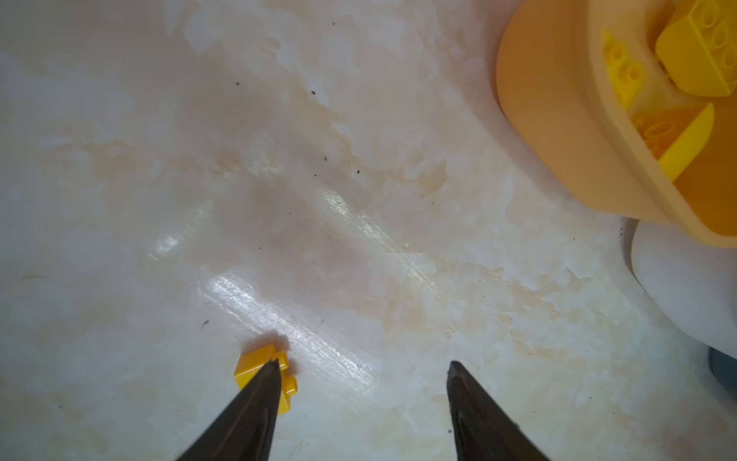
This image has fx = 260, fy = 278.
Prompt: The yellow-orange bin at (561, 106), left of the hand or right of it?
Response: Right for the yellow-orange bin at (561, 106).

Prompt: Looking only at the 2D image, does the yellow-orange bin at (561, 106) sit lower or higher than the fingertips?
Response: The yellow-orange bin at (561, 106) is higher in the 2D image.

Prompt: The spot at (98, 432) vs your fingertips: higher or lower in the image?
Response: In the image, the spot at (98, 432) appears lower than the fingertips.

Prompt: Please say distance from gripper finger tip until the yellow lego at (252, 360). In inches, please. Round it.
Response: Distance is 3 in.

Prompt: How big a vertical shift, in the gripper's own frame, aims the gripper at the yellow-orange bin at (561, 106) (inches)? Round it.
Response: Nudge it 3 in up.

